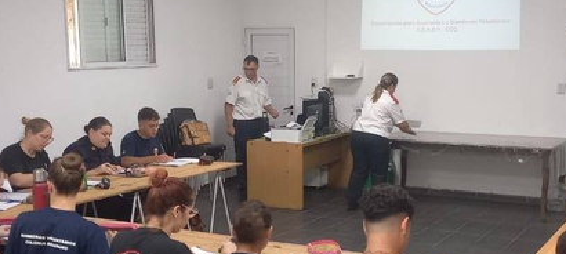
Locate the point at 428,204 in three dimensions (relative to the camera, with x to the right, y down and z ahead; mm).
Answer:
(1550, 829, 7853)

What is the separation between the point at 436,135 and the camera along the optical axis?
315 inches

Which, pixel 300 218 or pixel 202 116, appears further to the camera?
pixel 202 116

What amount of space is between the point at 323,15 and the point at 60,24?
3.18 m

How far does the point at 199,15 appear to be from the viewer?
8.83 meters

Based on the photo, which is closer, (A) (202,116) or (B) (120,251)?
(B) (120,251)

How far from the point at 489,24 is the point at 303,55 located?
2.33 meters

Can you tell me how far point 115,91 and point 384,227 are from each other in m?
5.82

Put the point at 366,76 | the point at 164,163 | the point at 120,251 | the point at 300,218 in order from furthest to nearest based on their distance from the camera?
the point at 366,76, the point at 300,218, the point at 164,163, the point at 120,251

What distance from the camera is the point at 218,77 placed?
9178mm

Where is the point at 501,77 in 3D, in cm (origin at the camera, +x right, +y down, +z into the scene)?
(233, -52, 791)

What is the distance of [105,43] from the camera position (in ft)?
25.3

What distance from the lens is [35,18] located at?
22.4ft

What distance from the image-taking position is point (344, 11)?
8813 mm

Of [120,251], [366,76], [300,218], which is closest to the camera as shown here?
[120,251]

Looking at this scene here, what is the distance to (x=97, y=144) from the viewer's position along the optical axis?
5738 mm

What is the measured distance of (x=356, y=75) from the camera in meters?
8.69

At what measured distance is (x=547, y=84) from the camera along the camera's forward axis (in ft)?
25.1

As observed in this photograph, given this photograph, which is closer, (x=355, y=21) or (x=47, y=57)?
(x=47, y=57)

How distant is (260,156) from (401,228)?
554 cm

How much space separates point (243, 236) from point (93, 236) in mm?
821

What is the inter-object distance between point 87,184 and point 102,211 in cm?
54

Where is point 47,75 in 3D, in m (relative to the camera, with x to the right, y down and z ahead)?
(-2.14, -0.47, 6.97)
